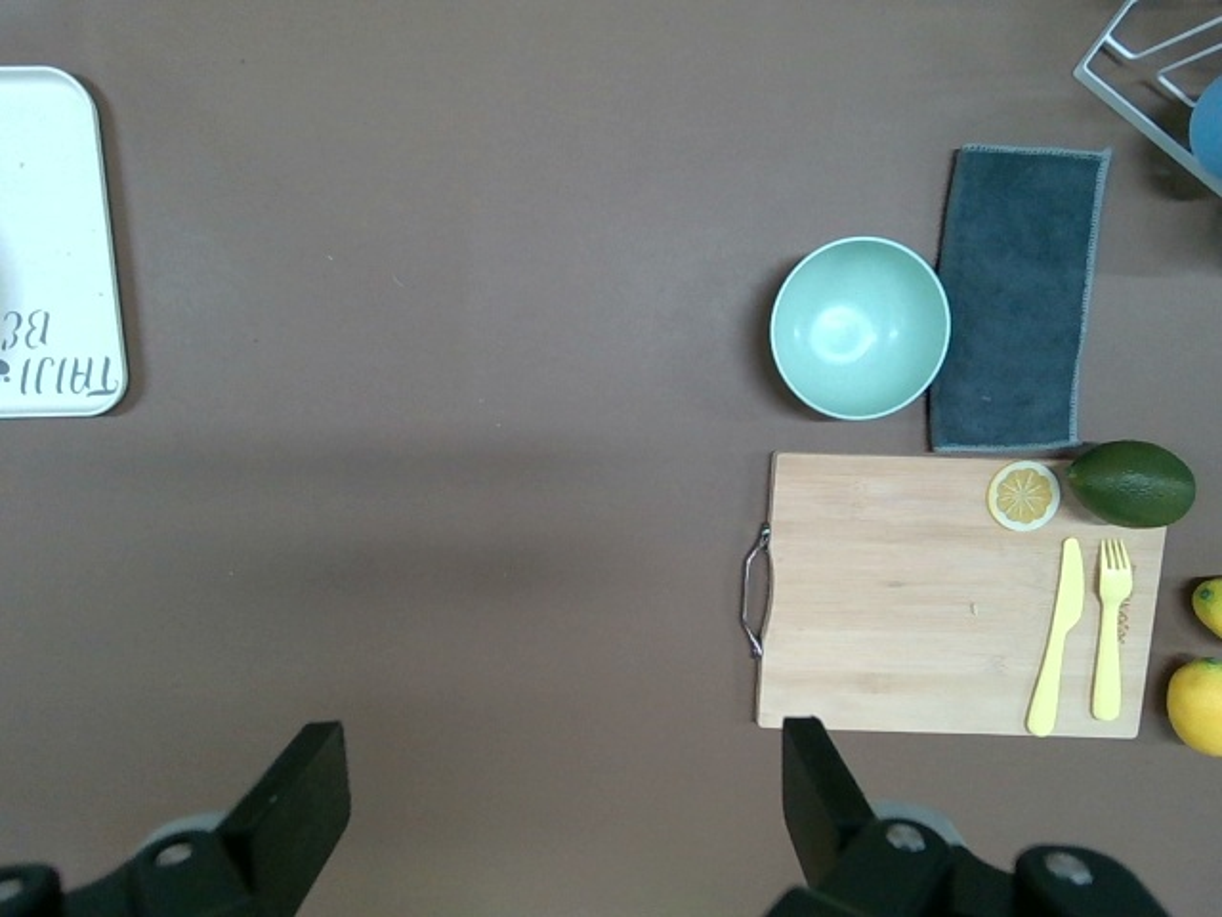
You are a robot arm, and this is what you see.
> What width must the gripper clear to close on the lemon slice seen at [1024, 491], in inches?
2.3 inches
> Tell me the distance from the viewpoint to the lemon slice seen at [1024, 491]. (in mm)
596 millimeters
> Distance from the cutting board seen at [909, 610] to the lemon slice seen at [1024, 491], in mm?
133 millimeters
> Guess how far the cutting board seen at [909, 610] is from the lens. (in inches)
24.1 inches
